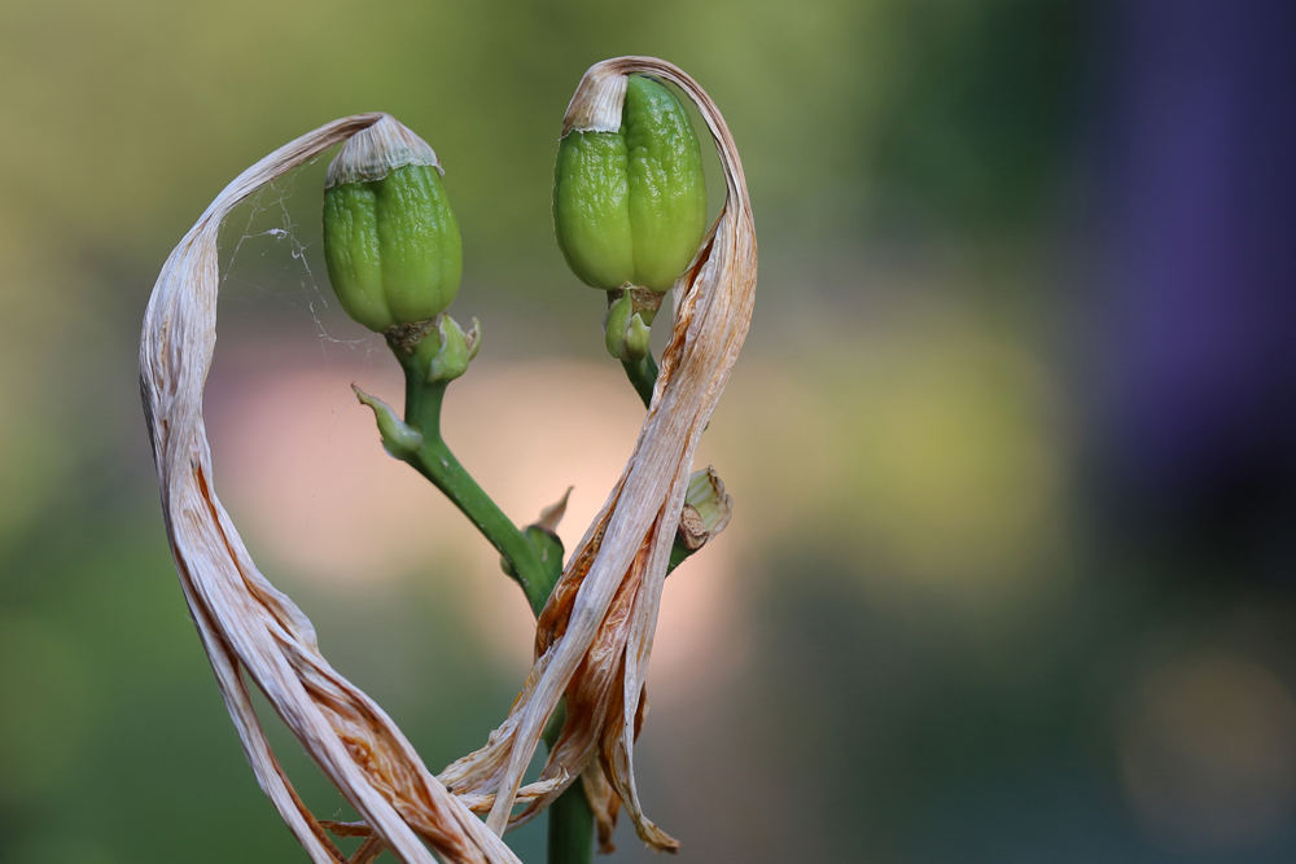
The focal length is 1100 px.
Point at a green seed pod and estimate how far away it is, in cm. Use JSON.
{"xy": [389, 228], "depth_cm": 11.3}
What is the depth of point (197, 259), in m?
0.112
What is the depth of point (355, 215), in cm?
11.4
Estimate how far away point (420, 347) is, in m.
0.119
